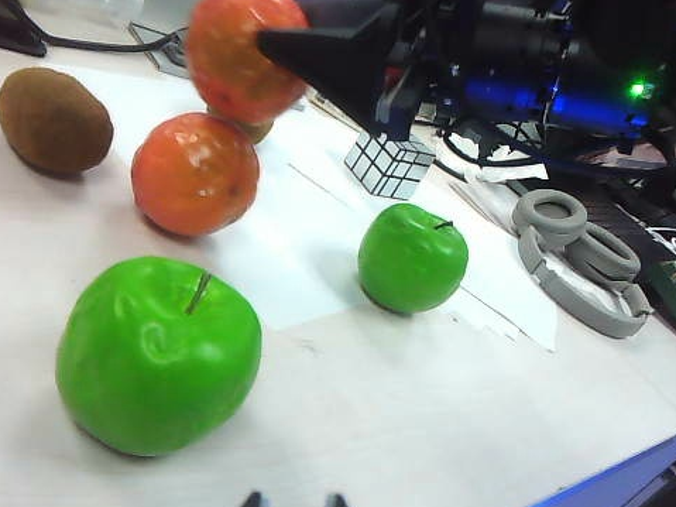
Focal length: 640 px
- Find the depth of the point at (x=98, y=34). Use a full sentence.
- Along the camera's viewing axis, the point at (x=98, y=34) is 605 mm out.
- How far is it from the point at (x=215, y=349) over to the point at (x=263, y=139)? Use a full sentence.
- Going straight from the point at (x=215, y=349) to the point at (x=263, y=139) covers 383 mm.
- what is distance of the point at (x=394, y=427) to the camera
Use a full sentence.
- In camera coordinates, the point at (x=394, y=427) has a depth of 375 mm.
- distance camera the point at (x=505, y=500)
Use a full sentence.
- The z-distance from the camera to the point at (x=505, y=500) is 376 mm.
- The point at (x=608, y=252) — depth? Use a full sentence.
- The distance between the camera and the point at (x=608, y=252) comes out to 768 mm.
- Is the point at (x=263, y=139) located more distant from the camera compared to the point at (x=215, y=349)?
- yes
